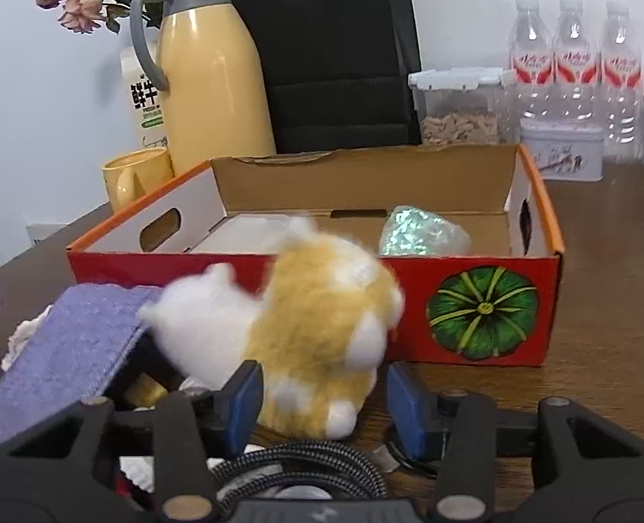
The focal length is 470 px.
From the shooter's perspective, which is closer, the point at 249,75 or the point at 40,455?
the point at 40,455

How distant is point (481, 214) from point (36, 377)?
392 mm

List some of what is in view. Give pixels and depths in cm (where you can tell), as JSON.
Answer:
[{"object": "black cable", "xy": [301, 461]}, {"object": "red cardboard box", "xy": [482, 311], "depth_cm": 22.7}, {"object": "orange-and-white plush toy", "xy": [307, 323], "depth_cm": 15.8}, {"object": "shiny green packet", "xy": [423, 233], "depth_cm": 28.3}]

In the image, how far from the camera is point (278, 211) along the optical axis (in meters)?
0.495

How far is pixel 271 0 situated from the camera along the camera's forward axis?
1.877 ft

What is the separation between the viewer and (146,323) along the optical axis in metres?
0.232

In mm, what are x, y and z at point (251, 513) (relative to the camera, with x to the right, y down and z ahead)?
(-9, 33, 55)

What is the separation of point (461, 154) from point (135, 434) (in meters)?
0.387

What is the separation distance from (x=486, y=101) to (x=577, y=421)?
1.597 feet

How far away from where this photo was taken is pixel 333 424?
16.1cm

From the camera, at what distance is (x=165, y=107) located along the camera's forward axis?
534mm

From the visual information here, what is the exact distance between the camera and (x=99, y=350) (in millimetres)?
225

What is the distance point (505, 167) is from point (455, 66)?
286mm

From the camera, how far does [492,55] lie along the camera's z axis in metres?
0.581

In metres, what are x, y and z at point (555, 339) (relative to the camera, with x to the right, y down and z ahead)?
(0.141, 0.047, 0.255)

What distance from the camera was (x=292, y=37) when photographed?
0.584m

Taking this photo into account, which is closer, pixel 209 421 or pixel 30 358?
pixel 209 421
